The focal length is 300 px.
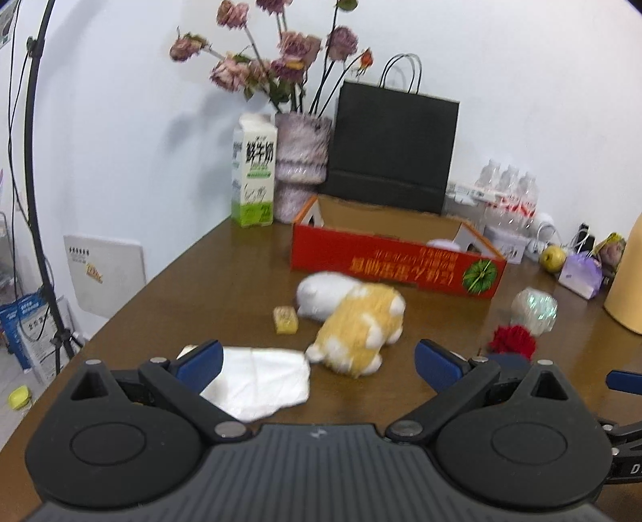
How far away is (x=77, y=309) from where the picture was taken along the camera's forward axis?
96.4 cm

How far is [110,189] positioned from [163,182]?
8.81 inches

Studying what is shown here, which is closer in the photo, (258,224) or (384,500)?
(384,500)

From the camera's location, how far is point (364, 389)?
24.0 centimetres

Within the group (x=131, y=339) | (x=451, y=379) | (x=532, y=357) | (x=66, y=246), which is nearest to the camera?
(x=451, y=379)

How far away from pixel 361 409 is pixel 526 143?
2.610 ft

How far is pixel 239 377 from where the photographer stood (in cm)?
22.3

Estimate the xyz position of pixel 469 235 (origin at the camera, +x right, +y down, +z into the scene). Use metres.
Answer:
(0.298, -0.053, 0.552)

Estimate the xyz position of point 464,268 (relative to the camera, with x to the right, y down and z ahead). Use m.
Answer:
(0.211, 0.011, 0.405)

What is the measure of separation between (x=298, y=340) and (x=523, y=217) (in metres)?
0.690

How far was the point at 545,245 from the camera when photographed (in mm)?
675

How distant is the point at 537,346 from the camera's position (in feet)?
1.022

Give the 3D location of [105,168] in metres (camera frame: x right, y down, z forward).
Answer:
(-0.683, -0.299, 0.741)

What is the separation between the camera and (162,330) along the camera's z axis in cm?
27.5

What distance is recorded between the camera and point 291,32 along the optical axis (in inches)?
16.20

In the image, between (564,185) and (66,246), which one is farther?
(66,246)

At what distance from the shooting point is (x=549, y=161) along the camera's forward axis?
2.079 ft

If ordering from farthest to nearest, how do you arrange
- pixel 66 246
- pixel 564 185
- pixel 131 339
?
pixel 66 246, pixel 564 185, pixel 131 339

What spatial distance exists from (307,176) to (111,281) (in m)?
0.805

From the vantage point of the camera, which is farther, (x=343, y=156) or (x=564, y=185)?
(x=564, y=185)

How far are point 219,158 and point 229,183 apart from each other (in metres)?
0.071

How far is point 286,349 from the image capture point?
279mm

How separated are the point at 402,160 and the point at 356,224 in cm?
16.9
